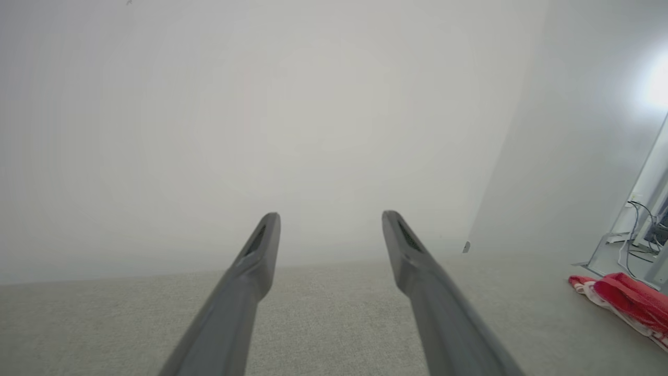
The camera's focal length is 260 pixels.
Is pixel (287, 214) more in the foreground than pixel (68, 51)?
No.

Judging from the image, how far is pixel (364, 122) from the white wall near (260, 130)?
Somewhere around 7.8 in.

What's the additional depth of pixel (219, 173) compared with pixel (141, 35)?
Approximately 3.9 in.

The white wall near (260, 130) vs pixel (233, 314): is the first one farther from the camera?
Yes.

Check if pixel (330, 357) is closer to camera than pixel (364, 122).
Yes.

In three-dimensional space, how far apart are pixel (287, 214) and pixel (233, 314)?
Just about 17.7 in.

